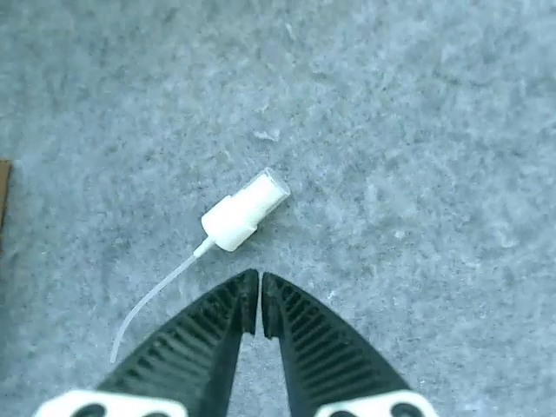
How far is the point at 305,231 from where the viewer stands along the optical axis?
0.19m

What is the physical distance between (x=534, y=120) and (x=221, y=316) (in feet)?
0.48

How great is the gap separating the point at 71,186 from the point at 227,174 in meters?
0.09

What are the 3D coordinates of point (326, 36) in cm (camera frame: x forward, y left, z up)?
(17.8, -1.7, 7.8)

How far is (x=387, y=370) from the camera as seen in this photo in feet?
0.29

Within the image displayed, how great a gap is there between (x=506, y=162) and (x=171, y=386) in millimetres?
154

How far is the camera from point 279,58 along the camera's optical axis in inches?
7.27

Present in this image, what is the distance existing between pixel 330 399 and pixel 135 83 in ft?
0.61

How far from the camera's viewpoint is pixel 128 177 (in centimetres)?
21.1

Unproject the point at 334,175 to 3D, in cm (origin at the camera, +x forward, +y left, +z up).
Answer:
(18.4, -2.2, 1.6)

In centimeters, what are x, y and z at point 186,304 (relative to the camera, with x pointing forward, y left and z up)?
(21.1, 5.5, -5.1)

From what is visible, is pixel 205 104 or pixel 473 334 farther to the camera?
pixel 205 104

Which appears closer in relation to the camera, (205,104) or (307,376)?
(307,376)

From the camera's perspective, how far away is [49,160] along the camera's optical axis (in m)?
0.22

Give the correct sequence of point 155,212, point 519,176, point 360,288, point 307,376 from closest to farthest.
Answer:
point 307,376 < point 519,176 < point 360,288 < point 155,212

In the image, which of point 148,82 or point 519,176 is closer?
point 519,176

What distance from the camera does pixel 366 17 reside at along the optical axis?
0.568 ft

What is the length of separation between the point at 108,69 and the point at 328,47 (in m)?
0.12

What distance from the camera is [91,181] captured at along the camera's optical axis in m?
0.22

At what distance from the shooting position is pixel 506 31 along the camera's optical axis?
0.523 feet

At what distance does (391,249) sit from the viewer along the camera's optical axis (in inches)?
7.11

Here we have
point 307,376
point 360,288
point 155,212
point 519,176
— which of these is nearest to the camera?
point 307,376

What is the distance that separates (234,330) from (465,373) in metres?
0.13
